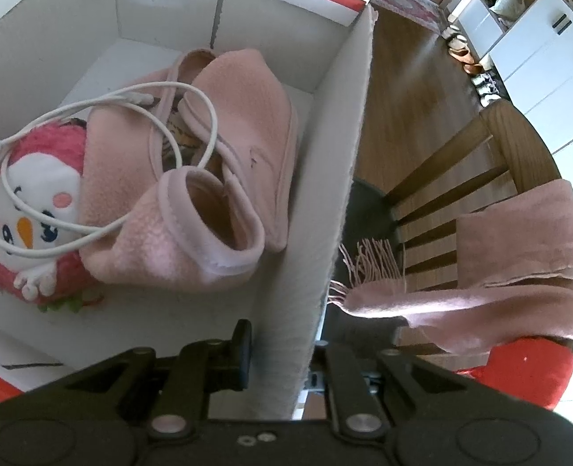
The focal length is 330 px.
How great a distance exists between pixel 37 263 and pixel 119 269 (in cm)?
5.7

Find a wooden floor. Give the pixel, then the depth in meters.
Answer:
(408, 60), 1.688 meters

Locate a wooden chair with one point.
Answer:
(474, 170)

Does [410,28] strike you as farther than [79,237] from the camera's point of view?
Yes

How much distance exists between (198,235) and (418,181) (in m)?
0.60

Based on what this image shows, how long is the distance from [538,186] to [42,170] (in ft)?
1.68

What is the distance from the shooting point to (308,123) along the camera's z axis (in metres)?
0.25

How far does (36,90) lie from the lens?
0.550 ft

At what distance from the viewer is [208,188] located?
0.464ft

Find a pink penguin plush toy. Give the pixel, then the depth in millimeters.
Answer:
[31, 201], 111 millimeters

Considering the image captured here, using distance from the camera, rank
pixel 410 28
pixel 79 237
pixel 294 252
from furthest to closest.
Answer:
pixel 410 28, pixel 294 252, pixel 79 237

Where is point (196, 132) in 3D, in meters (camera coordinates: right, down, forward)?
(-0.049, -0.056, 0.172)

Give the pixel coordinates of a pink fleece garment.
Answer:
(231, 162)

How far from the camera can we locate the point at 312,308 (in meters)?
0.10

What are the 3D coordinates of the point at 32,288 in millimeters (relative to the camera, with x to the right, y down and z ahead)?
(-113, 24, 113)

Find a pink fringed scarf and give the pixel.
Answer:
[519,268]

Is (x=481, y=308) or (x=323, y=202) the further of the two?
(x=481, y=308)

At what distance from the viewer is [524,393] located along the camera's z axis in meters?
0.25

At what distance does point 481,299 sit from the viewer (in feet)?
1.20

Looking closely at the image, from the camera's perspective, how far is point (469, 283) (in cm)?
42.8

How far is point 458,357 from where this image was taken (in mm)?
459

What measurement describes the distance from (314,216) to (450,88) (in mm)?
2097
